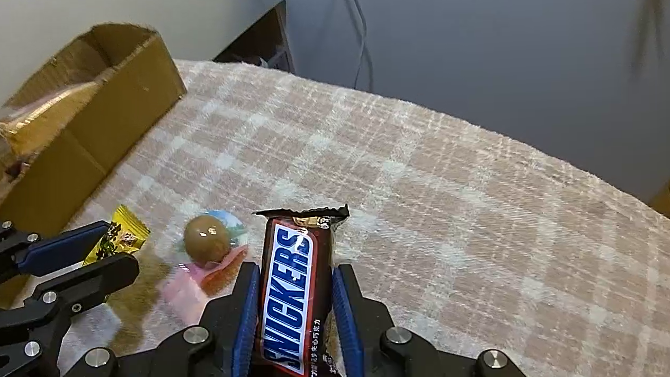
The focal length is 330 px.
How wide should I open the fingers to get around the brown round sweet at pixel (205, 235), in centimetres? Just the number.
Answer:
2.5
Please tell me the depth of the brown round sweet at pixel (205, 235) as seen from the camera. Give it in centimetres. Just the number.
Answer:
16.3
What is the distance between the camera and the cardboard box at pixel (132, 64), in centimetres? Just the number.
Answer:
20.3
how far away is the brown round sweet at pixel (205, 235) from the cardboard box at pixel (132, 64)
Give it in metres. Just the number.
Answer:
0.140
